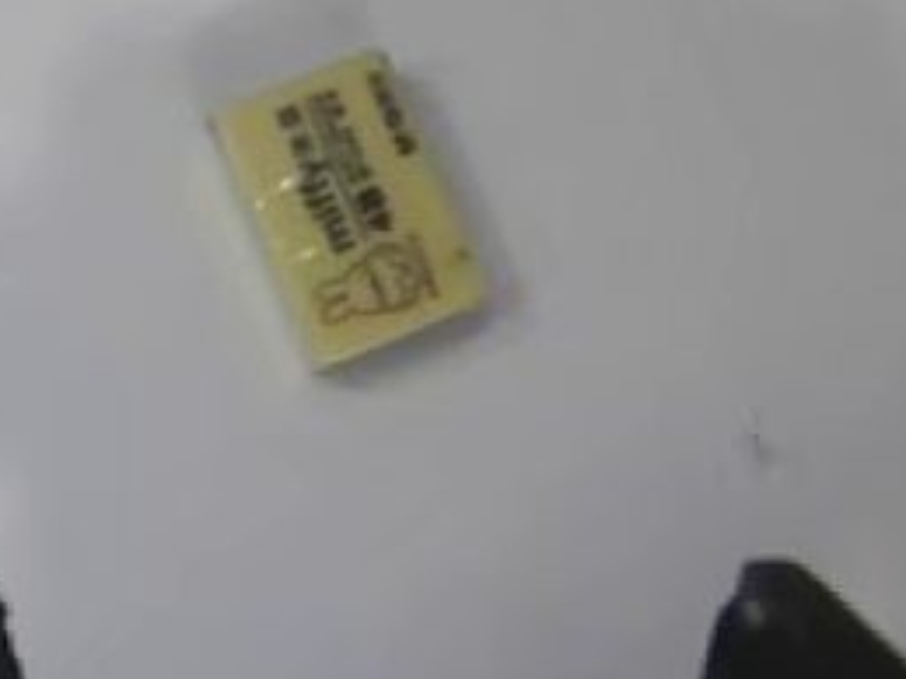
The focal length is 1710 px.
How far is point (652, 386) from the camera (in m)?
0.208
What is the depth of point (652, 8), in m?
0.214
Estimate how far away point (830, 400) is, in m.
0.211
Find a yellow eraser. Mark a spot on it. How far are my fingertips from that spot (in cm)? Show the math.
Where the fingertips would meet: at (356, 613), depth: about 12.1 cm
Yellow eraser: at (355, 211), depth: about 19.5 cm
Forward = object depth - fingertip depth = 19.5 - 12.1 = 7.4 cm
Right of the fingertips: about -0.1 cm
Down from the fingertips: about -3.0 cm
Straight-line distance = sqrt(forward^2 + right^2 + down^2) = sqrt(7.4^2 + (-0.1)^2 + (-3.0)^2) = 8.0 cm
